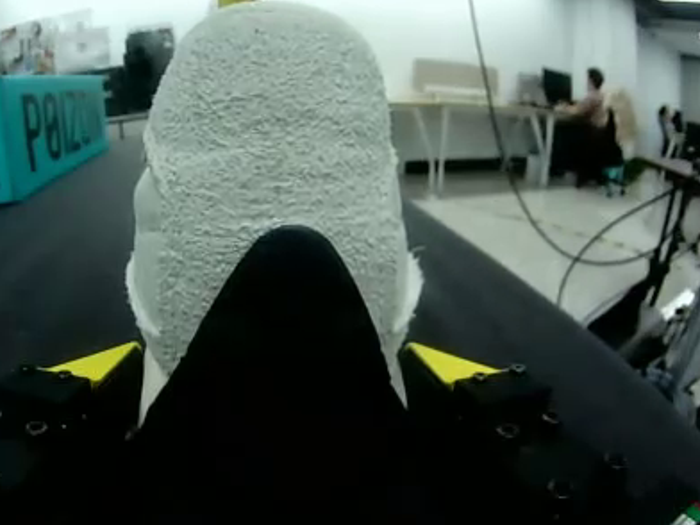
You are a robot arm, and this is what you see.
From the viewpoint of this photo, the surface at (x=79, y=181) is 402mm away.
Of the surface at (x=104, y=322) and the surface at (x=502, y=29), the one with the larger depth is the surface at (x=502, y=29).
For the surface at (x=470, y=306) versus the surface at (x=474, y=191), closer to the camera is the surface at (x=470, y=306).
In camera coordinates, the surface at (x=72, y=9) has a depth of 1919mm.
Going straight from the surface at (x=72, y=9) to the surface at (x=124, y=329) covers 3429mm.
